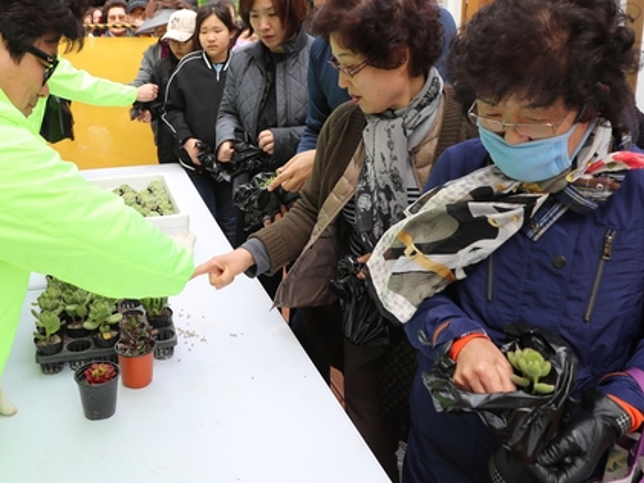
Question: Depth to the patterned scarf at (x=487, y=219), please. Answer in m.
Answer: 1.061 m

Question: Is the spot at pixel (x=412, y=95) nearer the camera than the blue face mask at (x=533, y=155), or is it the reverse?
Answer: the blue face mask at (x=533, y=155)

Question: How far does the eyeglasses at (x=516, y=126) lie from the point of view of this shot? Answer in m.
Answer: 1.023 m

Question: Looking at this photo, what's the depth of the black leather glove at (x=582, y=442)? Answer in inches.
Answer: 36.0 in

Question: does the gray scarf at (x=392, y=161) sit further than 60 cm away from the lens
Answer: yes

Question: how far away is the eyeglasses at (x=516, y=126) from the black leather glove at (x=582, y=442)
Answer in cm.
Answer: 42.6 cm

